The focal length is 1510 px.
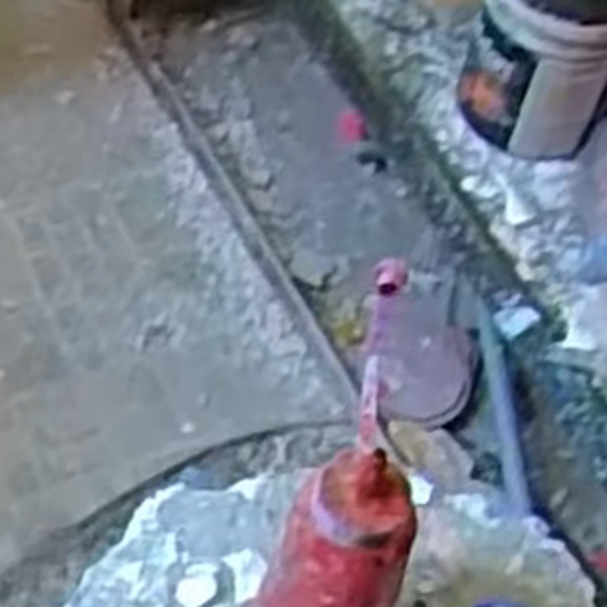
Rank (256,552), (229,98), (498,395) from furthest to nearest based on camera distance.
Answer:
(229,98)
(498,395)
(256,552)

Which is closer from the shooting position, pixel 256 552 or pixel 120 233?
pixel 256 552

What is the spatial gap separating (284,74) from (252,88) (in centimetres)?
4.3

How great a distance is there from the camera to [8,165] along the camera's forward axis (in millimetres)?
1472

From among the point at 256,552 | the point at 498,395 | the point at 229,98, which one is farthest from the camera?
the point at 229,98

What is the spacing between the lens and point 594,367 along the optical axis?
1.007 metres

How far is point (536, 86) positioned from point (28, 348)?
0.541 meters

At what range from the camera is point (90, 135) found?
1.476 m

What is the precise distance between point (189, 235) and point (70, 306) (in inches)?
5.58

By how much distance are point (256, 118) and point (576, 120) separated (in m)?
0.511

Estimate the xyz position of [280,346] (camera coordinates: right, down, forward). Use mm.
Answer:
(-21, 39, 1374)

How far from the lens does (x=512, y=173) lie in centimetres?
111.2

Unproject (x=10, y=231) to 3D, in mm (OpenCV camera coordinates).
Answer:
(-274, -68, 1406)

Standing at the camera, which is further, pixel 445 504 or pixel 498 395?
pixel 498 395

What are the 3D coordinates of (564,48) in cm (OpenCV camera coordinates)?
(17.1, -16.8, 102.3)

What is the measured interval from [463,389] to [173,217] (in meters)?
0.328

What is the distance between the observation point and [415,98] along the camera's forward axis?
1.139 meters

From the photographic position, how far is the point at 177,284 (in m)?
1.414

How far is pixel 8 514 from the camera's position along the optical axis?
4.125ft

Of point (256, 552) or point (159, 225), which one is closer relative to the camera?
point (256, 552)

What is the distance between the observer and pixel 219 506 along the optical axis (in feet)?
2.827

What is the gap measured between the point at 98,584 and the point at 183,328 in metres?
0.570

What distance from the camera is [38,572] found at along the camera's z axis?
1.224m
